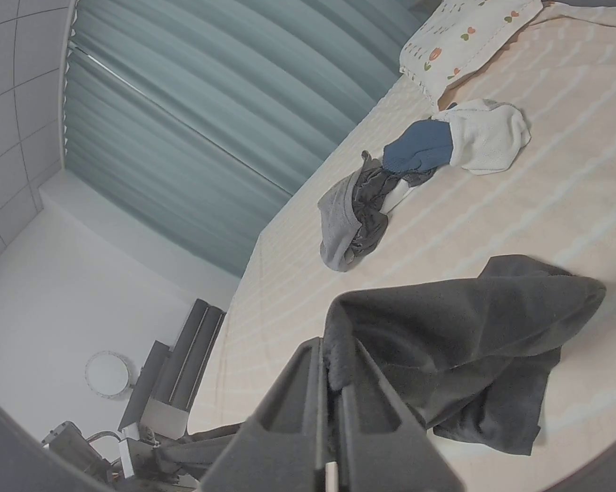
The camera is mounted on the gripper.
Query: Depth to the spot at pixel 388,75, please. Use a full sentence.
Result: The z-distance from the camera to the spot at pixel 388,75 is 120.9cm.
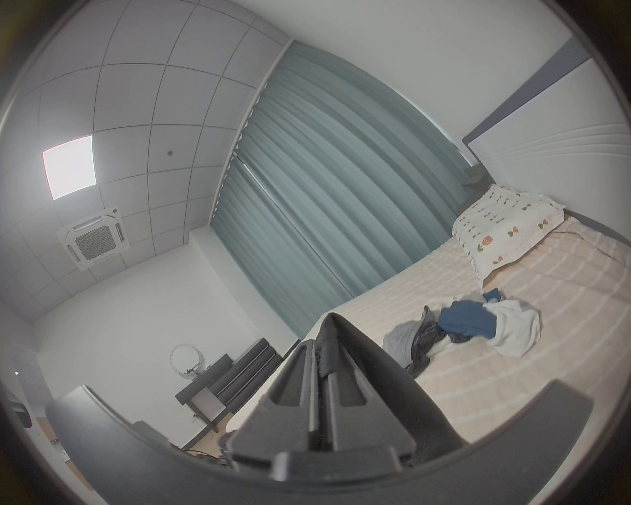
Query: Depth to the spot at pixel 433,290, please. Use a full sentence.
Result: The z-distance from the camera to the spot at pixel 433,290 is 72.1cm.
